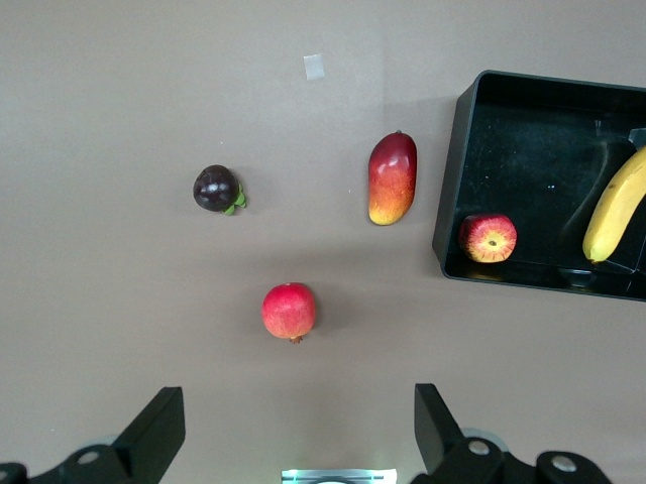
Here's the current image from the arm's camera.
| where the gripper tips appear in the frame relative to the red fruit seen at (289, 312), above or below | below |
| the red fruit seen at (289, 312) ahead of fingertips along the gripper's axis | 14.3 in |
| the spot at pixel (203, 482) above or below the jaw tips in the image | below |
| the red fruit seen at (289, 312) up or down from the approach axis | down |
